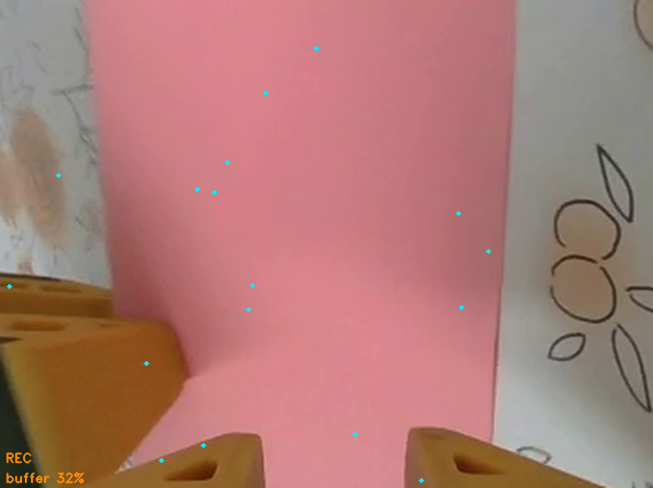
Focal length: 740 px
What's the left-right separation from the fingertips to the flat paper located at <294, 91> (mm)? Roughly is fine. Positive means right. -7
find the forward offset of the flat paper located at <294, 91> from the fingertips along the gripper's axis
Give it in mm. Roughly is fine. 48
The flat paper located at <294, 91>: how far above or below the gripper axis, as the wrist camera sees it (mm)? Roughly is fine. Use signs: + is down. -35
